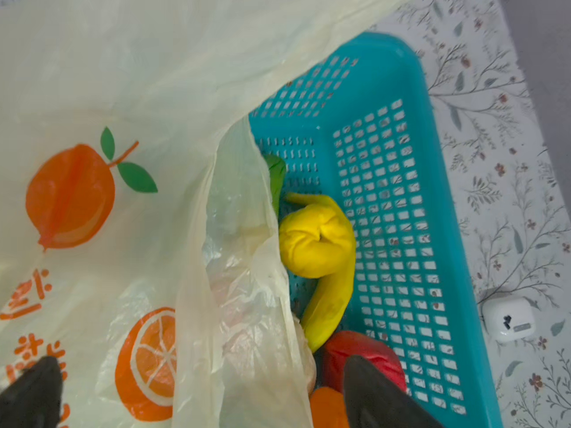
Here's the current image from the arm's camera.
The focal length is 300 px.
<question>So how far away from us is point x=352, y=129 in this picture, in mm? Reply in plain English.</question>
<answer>The range from the camera to point x=352, y=129 is 343 millimetres.</answer>
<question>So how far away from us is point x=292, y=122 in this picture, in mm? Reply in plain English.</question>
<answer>The range from the camera to point x=292, y=122 is 331 millimetres.</answer>
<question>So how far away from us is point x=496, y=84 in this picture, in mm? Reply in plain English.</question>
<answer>The range from the camera to point x=496, y=84 is 501 millimetres.</answer>
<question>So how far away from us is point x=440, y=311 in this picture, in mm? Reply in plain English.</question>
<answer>The range from the camera to point x=440, y=311 is 291 millimetres.</answer>
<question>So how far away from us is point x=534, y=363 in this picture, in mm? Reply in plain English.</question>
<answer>The range from the camera to point x=534, y=363 is 441 millimetres.</answer>
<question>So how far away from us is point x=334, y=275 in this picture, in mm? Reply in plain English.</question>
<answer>The range from the camera to point x=334, y=275 is 311 millimetres.</answer>
